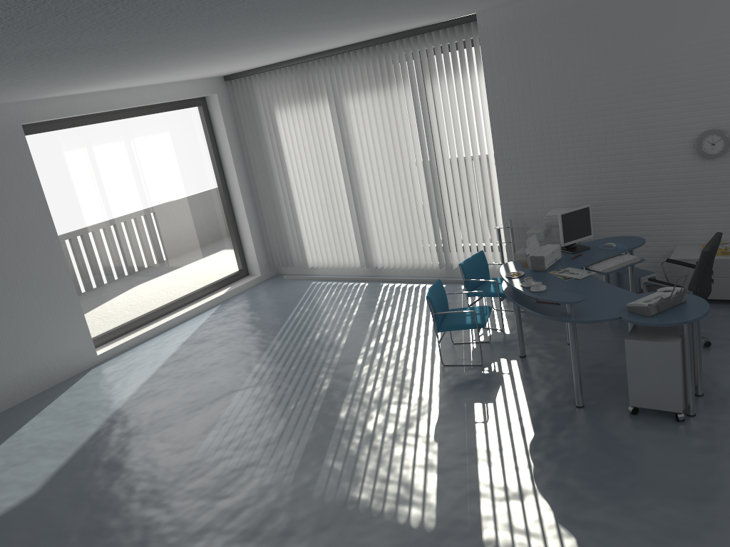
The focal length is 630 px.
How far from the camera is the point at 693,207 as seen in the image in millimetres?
6438

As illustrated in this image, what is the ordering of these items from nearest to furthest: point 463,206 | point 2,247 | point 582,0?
point 582,0, point 2,247, point 463,206

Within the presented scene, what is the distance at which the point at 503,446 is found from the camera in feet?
15.0

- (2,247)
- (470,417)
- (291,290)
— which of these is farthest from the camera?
(291,290)

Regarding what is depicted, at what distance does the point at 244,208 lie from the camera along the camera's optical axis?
9.86m

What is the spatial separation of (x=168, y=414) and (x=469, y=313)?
10.1 feet

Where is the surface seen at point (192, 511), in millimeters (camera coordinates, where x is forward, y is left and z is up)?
(4517, 1230, -1699)

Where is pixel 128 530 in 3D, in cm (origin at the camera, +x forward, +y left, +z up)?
(444, 166, -181)

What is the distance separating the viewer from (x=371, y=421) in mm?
5267

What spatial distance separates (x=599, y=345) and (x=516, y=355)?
75 centimetres

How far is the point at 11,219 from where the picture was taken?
7019mm

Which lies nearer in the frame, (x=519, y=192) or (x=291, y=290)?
(x=519, y=192)

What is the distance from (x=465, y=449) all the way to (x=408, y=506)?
2.34 feet

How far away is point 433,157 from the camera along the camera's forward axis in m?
8.07

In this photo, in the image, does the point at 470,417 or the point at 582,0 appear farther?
the point at 582,0

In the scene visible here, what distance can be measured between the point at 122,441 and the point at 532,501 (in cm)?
373

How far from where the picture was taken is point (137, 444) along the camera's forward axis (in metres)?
5.65

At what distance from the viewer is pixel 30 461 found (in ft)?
18.7

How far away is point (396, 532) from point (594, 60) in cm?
508

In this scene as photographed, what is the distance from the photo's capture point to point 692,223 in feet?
21.3

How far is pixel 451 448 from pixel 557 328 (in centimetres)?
224

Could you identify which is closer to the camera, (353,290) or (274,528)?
(274,528)

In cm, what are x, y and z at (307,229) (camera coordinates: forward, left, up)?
(959, 87, 67)
